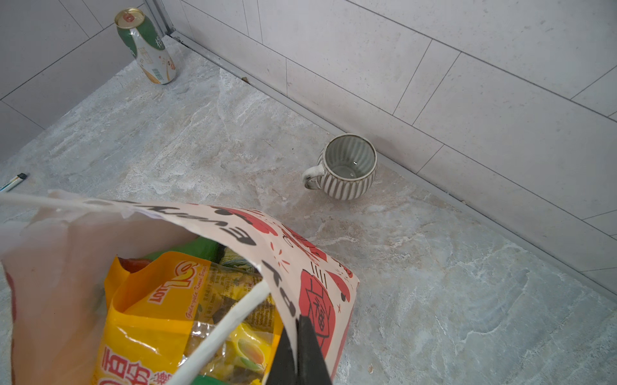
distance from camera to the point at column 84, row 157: 0.44 m
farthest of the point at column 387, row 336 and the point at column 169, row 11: the point at column 169, row 11
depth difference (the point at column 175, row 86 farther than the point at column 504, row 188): 0.15 m
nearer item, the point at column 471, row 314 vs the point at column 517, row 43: the point at column 517, row 43
